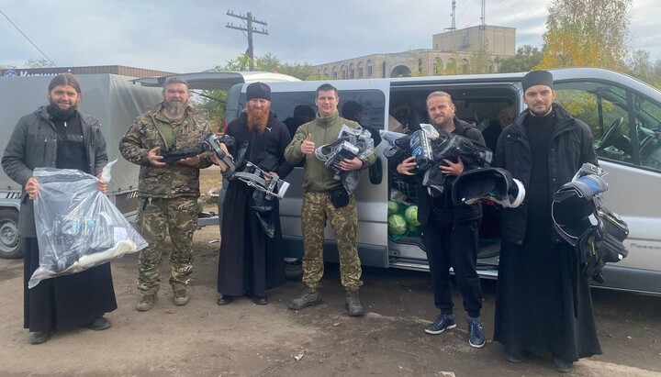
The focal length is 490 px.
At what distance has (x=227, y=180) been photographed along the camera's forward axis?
15.3 feet

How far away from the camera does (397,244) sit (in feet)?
15.9

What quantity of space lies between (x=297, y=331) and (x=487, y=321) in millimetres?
1690

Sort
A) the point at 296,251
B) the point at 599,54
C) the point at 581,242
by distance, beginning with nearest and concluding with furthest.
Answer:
the point at 581,242, the point at 296,251, the point at 599,54

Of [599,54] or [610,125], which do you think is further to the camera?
[599,54]

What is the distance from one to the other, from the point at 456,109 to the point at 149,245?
3818 mm

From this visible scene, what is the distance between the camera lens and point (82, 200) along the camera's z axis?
390 cm

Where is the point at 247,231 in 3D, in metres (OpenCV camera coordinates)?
(-0.81, 0.42, 4.75)

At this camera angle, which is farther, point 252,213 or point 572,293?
point 252,213

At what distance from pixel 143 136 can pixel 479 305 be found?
3.28 metres

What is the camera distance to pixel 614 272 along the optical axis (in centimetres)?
404

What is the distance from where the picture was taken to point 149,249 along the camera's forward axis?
15.0 feet

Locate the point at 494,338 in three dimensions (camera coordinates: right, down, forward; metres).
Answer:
(1.24, 1.13, 3.69)

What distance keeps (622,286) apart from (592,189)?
1.54 meters

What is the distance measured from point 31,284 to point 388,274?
3646 mm

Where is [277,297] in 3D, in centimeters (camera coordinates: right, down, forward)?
(-54, 112, 501)

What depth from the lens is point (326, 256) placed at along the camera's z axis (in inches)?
193

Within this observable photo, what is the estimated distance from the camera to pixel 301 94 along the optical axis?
5.01 metres

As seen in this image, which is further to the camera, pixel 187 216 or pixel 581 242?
pixel 187 216

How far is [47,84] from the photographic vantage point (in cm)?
633

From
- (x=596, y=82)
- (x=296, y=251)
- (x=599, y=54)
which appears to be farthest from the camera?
(x=599, y=54)

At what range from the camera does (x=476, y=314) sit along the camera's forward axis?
12.5 feet

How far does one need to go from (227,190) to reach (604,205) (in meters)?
3.38
